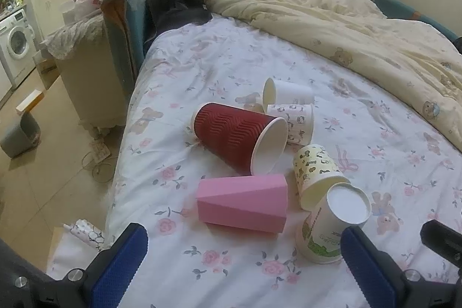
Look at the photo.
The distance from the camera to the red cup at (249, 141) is 27.1 cm.
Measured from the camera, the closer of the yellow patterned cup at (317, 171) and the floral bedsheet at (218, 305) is the floral bedsheet.
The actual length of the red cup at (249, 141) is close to 13.6 cm.
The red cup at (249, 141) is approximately 7.8 cm in width.
